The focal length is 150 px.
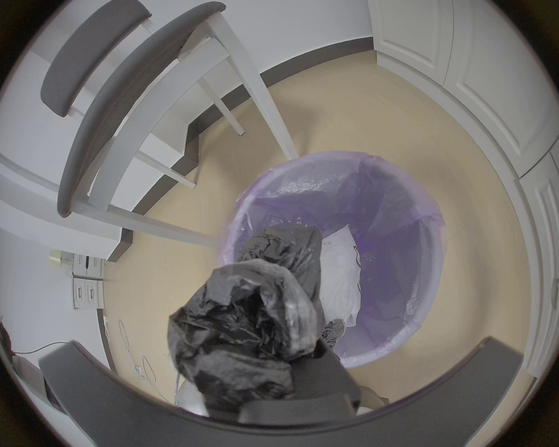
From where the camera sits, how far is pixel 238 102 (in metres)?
0.689

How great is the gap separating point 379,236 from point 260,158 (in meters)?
0.478

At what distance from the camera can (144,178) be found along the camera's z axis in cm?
59.8

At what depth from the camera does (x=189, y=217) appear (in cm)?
59.2

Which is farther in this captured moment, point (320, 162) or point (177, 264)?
point (177, 264)

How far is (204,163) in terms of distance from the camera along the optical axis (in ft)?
2.145

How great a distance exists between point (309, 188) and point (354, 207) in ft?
0.205

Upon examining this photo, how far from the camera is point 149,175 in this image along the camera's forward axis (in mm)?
597

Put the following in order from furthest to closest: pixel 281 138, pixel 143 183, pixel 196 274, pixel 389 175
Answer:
pixel 143 183 → pixel 196 274 → pixel 281 138 → pixel 389 175

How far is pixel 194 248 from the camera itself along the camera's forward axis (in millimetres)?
539

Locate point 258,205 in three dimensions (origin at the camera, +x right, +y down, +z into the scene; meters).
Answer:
(-0.026, -0.023, 0.187)

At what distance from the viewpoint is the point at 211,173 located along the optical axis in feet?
2.004

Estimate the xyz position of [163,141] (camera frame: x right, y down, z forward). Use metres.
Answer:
(-0.495, -0.350, 0.496)

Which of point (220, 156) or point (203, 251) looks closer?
point (203, 251)

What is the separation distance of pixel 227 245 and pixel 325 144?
0.434 m

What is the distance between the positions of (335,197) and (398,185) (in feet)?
0.236

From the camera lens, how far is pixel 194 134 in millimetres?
720

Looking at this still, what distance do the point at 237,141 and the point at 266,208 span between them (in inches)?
22.03

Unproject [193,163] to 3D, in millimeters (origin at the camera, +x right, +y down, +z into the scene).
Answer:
(-423, -296, 657)

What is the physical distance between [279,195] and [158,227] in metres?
0.269

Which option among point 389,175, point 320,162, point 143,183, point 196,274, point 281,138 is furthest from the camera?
point 143,183

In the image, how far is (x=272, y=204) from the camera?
0.191 m

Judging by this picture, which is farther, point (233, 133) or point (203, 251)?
point (233, 133)
